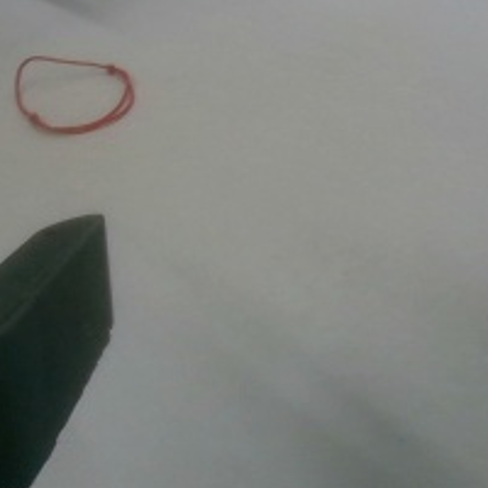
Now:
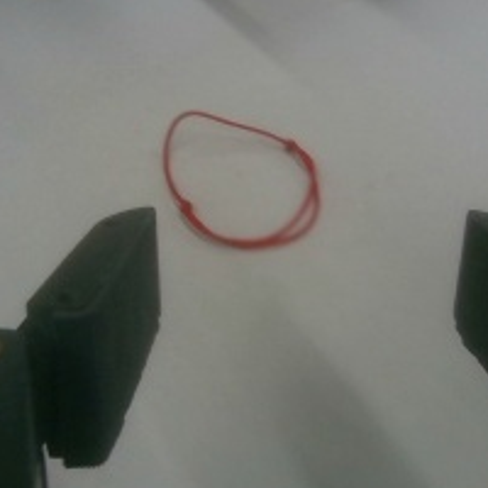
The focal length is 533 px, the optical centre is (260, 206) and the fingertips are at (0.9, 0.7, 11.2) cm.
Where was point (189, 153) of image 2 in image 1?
[36, 90]
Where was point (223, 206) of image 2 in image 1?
[62, 112]
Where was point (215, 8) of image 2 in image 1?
out of view
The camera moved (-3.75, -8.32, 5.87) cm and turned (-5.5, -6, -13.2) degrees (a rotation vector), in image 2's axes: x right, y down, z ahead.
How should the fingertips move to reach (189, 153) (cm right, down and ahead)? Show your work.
Same point in image 1: (36, 90)
Lens distortion: small
Without the rotation = (36, 90) rotated by (5.5, 6, 13.2) degrees = (131, -1)
Disparity in y = -1 - 153 = -154 px
Pixels from centre = -1 - 206 = -207 px
Depth = (focal length * move down - pixels from centre * move ahead) / disparity = (533 * (-8.32) - (-207) * 5.87) / (-154) = (-4434.56 - (-1215.09)) / (-154) = -3219.47 / (-154) = 20.9 cm
Right of the camera = (x - centre x) * depth / focal length = (189 - 260) * 20.9 / 533 = -2.8 cm
Down from the camera = (y - centre y) * depth / focal length = (153 - 206) * 20.9 / 533 = -2.1 cm
Offset = (right, down, depth) - fingertips = (-2.8, -2.1, 20.9) - (0.9, 0.7, 11.2) = (-3.7, -2.8, 9.7) cm
Between the fingers? no
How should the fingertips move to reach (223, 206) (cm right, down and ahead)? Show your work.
Same point in image 1: (62, 112)
Lens distortion: small
Without the rotation = (62, 112) rotated by (5.5, 6, 13.2) degrees = (151, 26)
Disparity in y = 26 - 206 = -180 px
Pixels from centre = 26 - 206 = -180 px
Depth = (focal length * move down - pixels from centre * move ahead) / disparity = (533 * (-8.32) - (-180) * 5.87) / (-180) = (-4434.56 - (-1056.6)) / (-180) = -3377.96 / (-180) = 18.8 cm
Right of the camera = (x - centre x) * depth / focal length = (223 - 260) * 18.8 / 533 = -1.3 cm
Down from the camera = (y - centre y) * depth / focal length = (206 - 206) * 18.8 / 533 = 0.0 cm
Offset = (right, down, depth) - fingertips = (-1.3, 0.0, 18.8) - (0.9, 0.7, 11.2) = (-2.2, -0.7, 7.6) cm
Between the fingers? no
